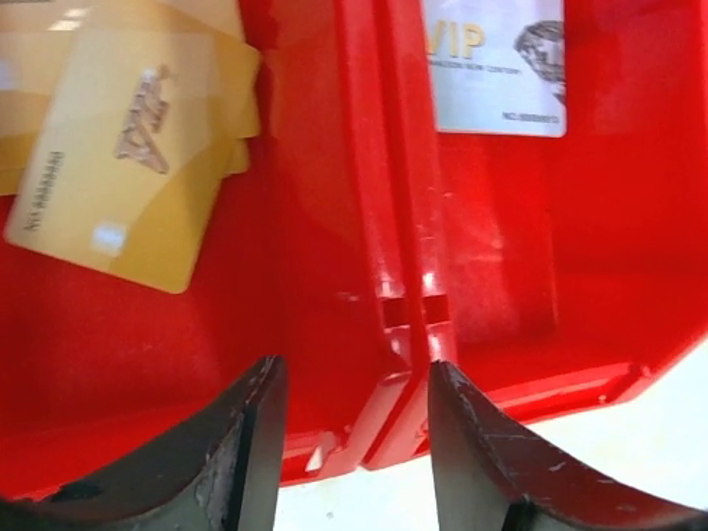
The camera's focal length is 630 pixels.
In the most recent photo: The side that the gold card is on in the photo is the left.
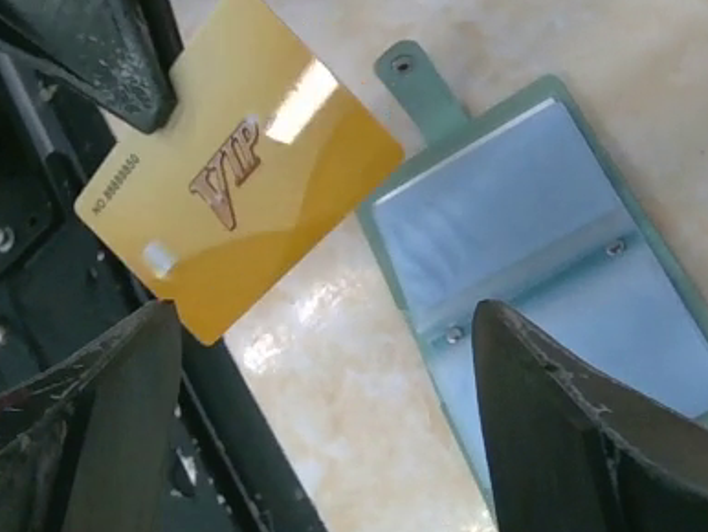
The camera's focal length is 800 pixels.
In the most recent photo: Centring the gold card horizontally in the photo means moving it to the right.
